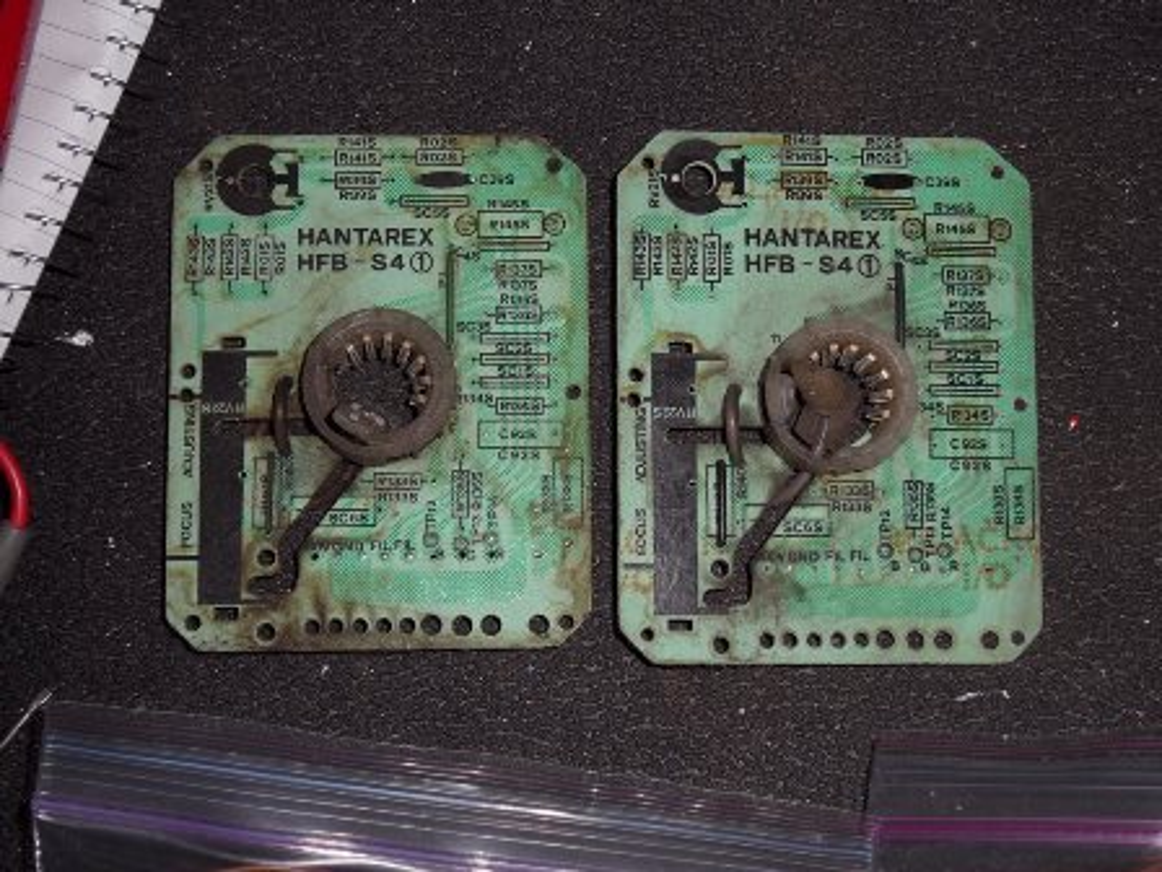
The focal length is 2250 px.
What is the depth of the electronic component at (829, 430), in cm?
47.2
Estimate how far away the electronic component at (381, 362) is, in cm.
48.3
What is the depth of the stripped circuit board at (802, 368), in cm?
47.2
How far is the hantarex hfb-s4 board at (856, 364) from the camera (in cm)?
47.2
